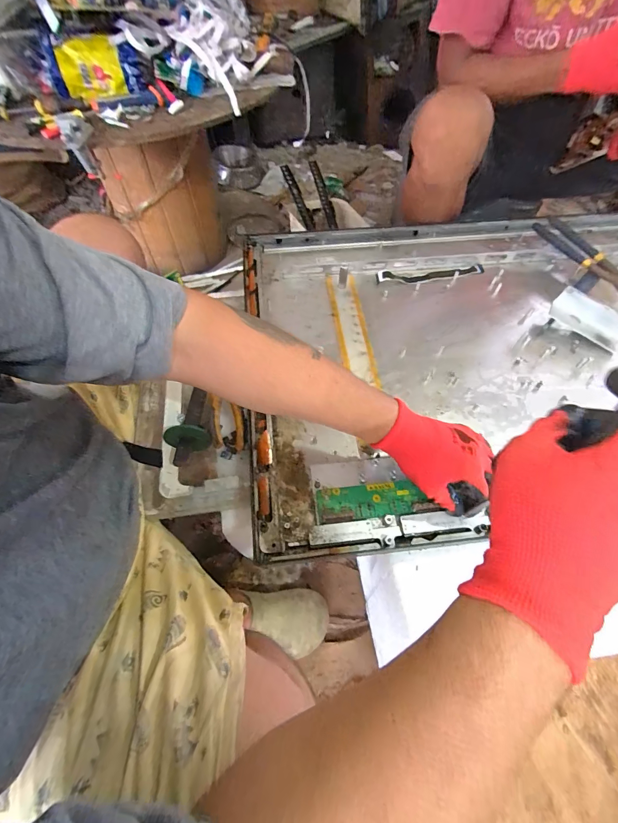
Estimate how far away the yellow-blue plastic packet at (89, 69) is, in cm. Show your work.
Edges: (48, 69), (147, 69)
Real size ≈ 17.7 cm
Size in the image = 147 − 48 = 99 px
Focal length ≈ 350 px
Depth = focal length × real size / size in the image = 350 × 17.7 / 99 = 62.6 cm
